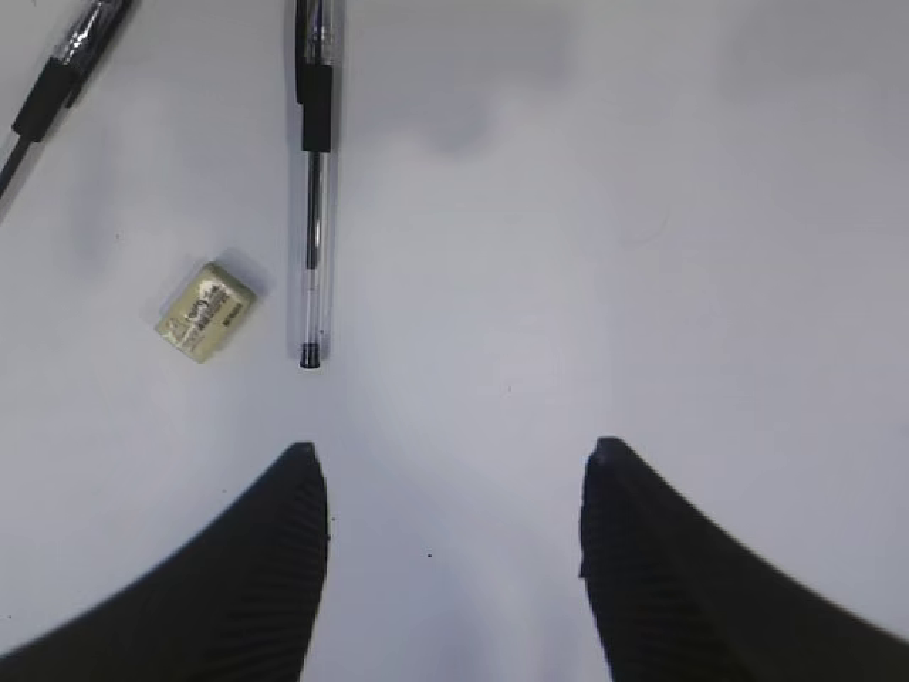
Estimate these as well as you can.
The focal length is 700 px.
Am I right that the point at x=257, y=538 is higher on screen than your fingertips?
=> no
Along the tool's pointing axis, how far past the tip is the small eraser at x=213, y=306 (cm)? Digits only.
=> 14
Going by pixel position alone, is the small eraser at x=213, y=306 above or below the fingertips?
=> above
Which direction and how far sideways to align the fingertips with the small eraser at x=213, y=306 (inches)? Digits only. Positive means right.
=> -3
